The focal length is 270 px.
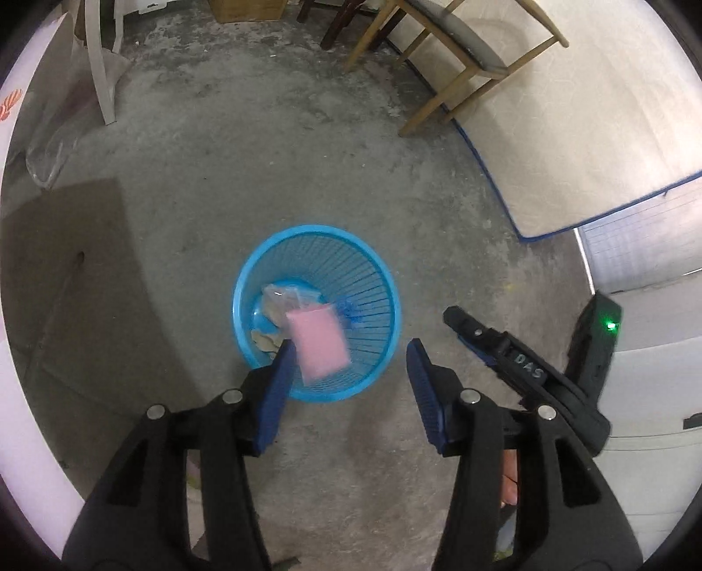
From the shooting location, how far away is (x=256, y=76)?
2.067 ft

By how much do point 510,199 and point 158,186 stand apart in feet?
4.20

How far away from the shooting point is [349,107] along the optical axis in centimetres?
76.1

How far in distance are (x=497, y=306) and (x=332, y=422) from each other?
713mm

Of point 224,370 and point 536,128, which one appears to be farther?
point 536,128

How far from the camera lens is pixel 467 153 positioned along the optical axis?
1.02 meters

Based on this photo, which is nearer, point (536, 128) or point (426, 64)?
point (536, 128)

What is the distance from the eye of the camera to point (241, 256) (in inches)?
21.14

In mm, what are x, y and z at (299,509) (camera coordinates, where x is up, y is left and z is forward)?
(-544, 126, 460)

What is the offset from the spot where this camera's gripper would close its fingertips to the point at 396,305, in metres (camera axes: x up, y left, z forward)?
(-0.006, -0.069, 0.291)

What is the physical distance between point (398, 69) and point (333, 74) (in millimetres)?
410

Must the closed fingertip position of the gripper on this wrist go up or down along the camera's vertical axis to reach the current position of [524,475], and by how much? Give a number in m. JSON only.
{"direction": "down", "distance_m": 0.029}

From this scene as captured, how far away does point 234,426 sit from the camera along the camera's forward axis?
0.07m

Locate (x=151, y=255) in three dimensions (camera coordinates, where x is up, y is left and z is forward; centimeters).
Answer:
(5.1, 41.8, 44.6)

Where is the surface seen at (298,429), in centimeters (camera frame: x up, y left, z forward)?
(-32.2, 11.7, 51.1)

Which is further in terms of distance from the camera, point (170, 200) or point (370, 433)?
point (370, 433)

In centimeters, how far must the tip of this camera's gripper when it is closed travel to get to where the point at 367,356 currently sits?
30.9

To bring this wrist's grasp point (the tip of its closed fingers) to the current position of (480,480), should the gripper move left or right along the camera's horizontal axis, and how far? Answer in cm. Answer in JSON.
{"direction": "right", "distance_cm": 3.2}

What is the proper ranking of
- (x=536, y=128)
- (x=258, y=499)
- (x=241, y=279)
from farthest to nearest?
(x=536, y=128) > (x=258, y=499) > (x=241, y=279)

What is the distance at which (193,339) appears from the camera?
0.46m

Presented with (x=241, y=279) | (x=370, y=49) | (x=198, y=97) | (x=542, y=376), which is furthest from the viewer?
(x=370, y=49)

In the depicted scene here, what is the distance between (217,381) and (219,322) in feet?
0.39

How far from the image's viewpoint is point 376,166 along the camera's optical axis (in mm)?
753

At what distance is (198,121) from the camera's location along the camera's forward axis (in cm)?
53.0

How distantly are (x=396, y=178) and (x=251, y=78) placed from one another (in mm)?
569

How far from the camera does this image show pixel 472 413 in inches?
2.86

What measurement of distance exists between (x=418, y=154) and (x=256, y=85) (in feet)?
1.94
